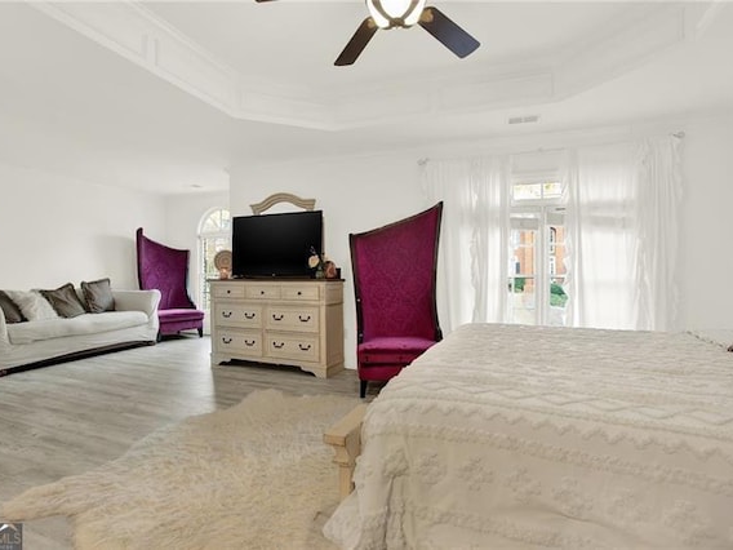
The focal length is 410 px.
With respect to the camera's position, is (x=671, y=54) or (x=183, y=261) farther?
(x=183, y=261)

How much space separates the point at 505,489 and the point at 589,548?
0.23 m

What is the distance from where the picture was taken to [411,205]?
420 cm

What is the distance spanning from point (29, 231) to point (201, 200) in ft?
7.92

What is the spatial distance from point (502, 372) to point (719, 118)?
341 centimetres

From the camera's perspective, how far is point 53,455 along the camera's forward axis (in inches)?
90.8

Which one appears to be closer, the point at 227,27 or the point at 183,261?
the point at 227,27

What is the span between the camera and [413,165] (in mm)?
4215

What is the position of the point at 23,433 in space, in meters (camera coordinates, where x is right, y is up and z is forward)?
(-2.26, -1.04, 2.61)

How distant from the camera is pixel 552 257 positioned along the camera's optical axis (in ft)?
12.9

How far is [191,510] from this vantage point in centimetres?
177

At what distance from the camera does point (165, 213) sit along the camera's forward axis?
281 inches

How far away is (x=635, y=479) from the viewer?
1039 mm

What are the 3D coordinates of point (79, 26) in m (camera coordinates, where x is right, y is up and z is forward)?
(-1.51, 1.31, 2.09)

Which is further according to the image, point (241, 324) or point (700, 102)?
point (241, 324)

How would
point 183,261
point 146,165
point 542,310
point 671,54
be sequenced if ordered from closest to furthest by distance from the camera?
point 671,54
point 542,310
point 146,165
point 183,261

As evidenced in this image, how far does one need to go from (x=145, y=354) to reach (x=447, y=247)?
402cm

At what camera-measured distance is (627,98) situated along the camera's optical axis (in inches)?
121

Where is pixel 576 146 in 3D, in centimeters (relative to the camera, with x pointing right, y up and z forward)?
(189, 116, 373)

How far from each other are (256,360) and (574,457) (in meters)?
3.82

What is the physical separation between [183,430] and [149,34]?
2.53 metres

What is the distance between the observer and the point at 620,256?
360 centimetres

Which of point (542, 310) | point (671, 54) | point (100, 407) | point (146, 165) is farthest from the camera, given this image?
point (146, 165)
